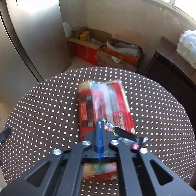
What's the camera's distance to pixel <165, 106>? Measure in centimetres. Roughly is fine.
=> 17 cm
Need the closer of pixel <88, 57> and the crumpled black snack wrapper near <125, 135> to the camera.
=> the crumpled black snack wrapper near <125, 135>
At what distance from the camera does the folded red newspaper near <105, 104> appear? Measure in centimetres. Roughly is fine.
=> 15 cm
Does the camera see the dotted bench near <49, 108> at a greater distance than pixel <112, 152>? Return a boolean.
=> true
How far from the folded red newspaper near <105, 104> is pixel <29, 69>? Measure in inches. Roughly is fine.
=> 34 in
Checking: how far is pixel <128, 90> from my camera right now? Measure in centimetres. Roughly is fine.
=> 18 cm
